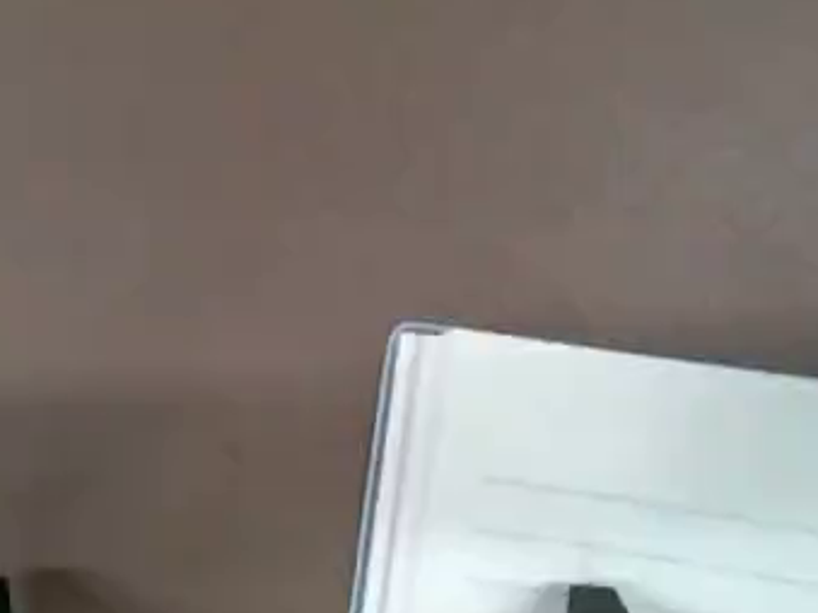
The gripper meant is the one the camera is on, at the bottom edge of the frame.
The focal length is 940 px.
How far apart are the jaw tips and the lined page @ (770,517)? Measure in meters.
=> 0.077
